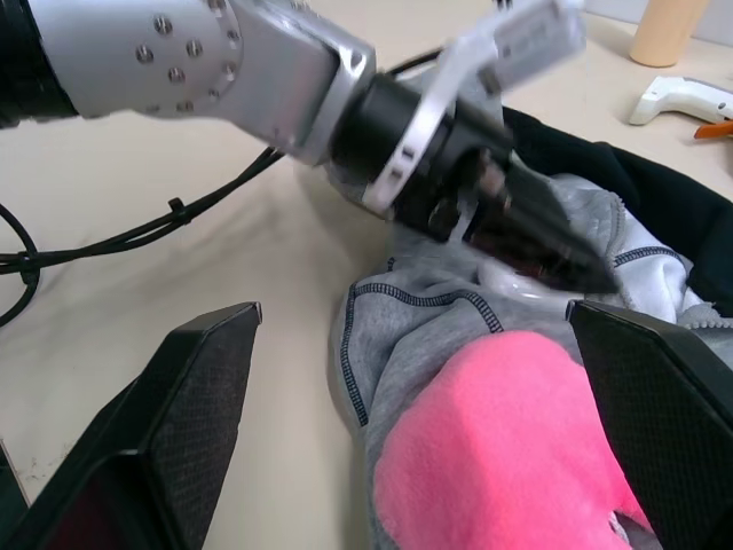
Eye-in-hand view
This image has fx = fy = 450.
The distance between the lens and the pink plush toy at pixel x=504, y=448 is 12.8 centimeters.
The spot at pixel x=631, y=195 has a depth from the camera of 28.0 centimeters.
Along the camera's viewing axis, the spot at pixel x=308, y=39 is 16.0 centimeters out.
Relative to the camera, the spot at pixel x=520, y=38 sits at a depth of 17.6 centimeters.
The segment joining the pink plush toy at pixel x=504, y=448 and the spot at pixel x=714, y=323 has a length of 15.2 centimeters.
The distance from the camera to the spot at pixel x=714, y=323 is 21.0 centimeters.
